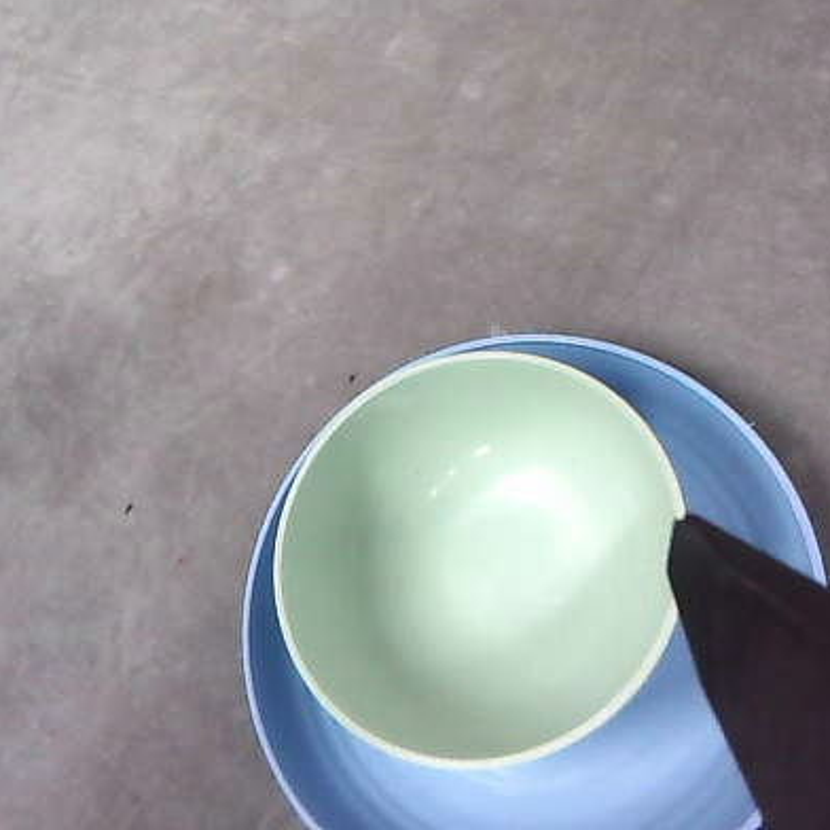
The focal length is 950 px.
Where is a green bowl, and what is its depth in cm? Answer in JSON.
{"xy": [477, 606], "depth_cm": 35.4}
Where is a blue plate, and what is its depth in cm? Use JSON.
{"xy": [655, 767], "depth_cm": 30.6}
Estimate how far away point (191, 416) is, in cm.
46.2
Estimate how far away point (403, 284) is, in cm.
44.8
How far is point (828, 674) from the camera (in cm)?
8.9
